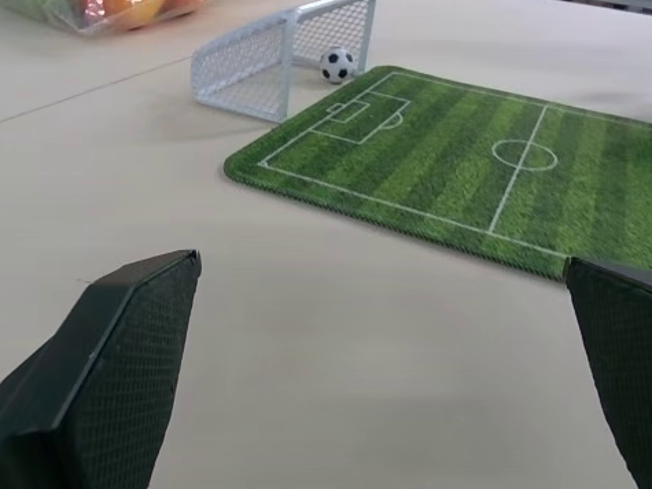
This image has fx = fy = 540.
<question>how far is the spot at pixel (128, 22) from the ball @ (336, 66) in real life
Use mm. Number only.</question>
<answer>179</answer>
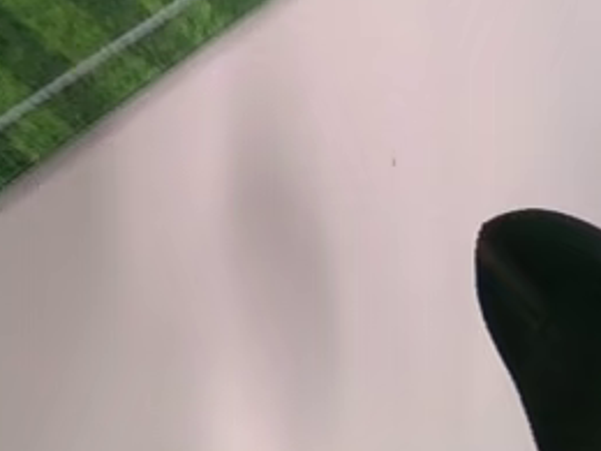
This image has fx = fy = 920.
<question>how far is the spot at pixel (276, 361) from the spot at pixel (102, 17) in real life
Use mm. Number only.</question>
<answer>95</answer>
